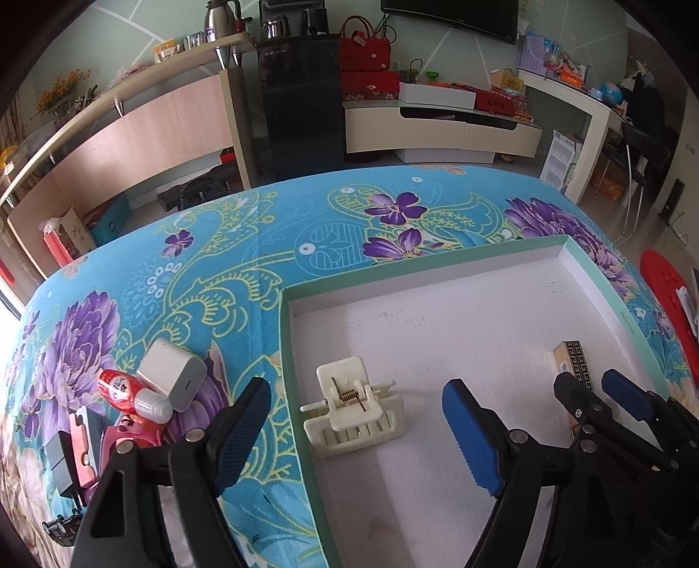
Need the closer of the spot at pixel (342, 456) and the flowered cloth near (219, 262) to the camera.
spot at pixel (342, 456)

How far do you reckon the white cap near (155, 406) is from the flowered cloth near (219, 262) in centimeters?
15.0

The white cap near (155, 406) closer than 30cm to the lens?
yes

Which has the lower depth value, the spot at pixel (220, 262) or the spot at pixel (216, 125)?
spot at pixel (220, 262)

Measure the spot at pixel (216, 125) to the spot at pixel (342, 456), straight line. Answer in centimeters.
136.5

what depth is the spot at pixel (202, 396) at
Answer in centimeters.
16.4

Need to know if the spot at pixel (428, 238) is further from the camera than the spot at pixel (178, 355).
yes

